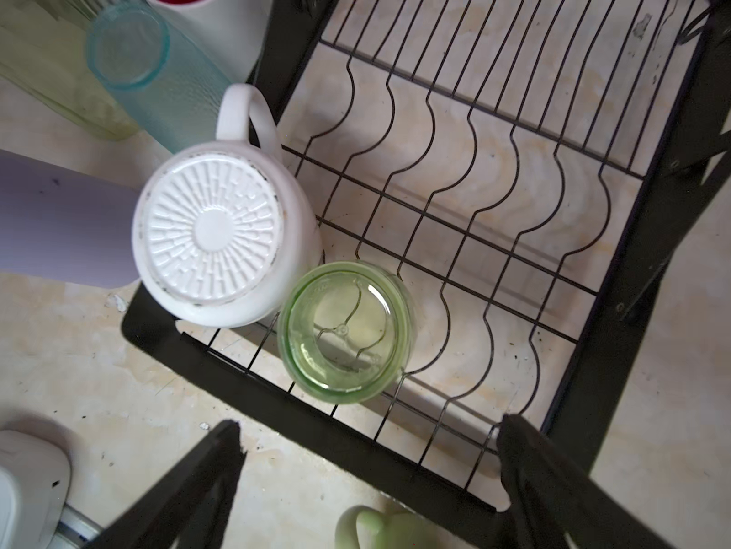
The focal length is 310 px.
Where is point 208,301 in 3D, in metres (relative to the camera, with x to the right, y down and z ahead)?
(-0.078, 0.012, 0.153)

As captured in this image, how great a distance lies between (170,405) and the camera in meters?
0.27

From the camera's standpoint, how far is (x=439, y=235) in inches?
9.18

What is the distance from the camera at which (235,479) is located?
94mm

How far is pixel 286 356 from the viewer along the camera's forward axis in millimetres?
144

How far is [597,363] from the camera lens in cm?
20.1

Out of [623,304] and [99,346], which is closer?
[623,304]

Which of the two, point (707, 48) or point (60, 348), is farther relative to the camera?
point (60, 348)

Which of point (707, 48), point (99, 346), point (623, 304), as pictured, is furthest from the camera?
point (99, 346)

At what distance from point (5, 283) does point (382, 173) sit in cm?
35.8

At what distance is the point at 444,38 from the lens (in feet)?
0.81

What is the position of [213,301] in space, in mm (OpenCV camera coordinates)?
(-76, 12, 153)

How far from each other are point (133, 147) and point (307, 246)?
9.76 inches

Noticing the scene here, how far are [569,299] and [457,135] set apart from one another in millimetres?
143

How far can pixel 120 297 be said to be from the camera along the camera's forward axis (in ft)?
0.91

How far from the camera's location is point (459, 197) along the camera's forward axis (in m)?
0.23

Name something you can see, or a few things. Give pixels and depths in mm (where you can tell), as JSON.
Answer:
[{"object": "clear green glass", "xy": [346, 333]}, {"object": "white mug", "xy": [214, 238], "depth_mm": 156}]

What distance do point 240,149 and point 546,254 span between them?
0.710ft
